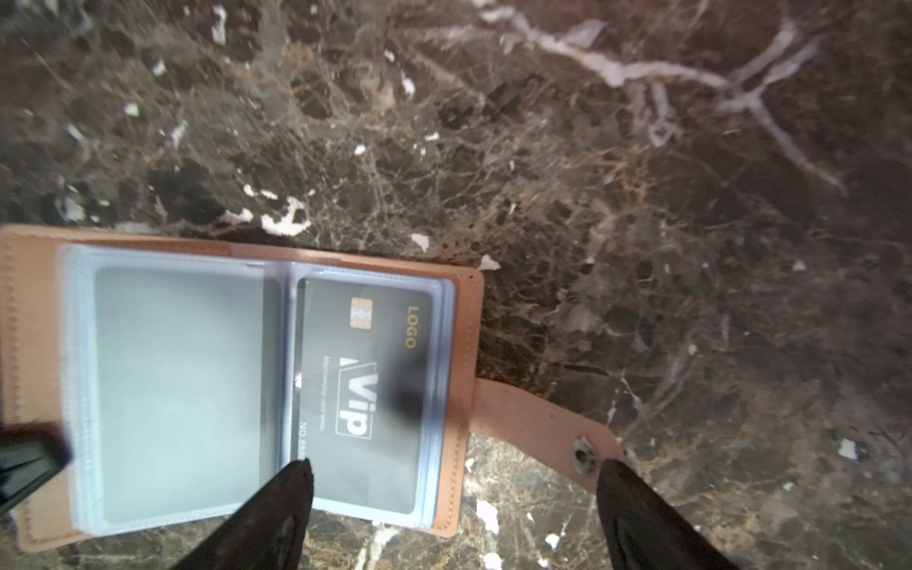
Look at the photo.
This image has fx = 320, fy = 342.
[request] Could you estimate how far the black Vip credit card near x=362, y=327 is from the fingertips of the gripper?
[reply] 6.0cm
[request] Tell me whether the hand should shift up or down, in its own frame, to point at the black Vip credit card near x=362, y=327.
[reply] up
